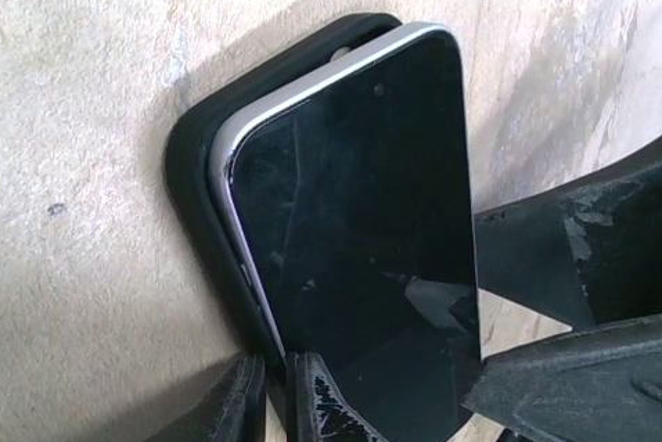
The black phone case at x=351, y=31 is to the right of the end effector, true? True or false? True
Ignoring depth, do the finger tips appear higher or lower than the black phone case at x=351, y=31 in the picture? Lower
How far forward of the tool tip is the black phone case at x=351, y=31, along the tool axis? 56 millimetres
